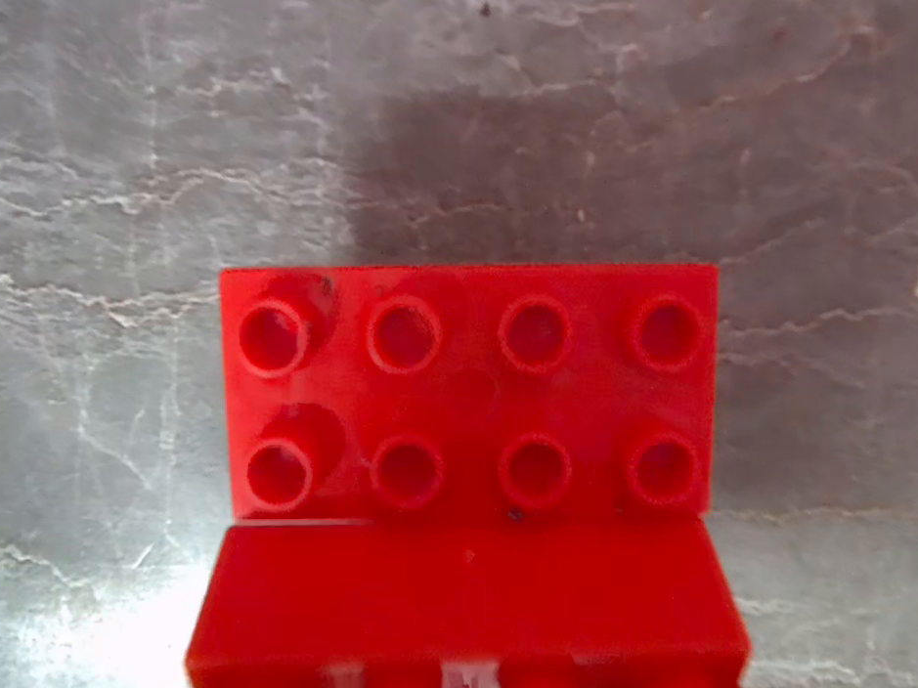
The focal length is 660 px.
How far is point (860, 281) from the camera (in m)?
0.121
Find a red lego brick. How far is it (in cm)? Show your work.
Pixel: (457, 394)
Endpoints: (225, 395), (712, 392)
Span in the image = √((712 - 225)² + (395 - 392)²) = 487 px
Physical span ≈ 6.2 cm
Depth = focal length · physical span / span in the image = 660 · 6.2 / 487 = 8.4 cm
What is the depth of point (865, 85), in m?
0.116
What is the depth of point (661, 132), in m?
0.118
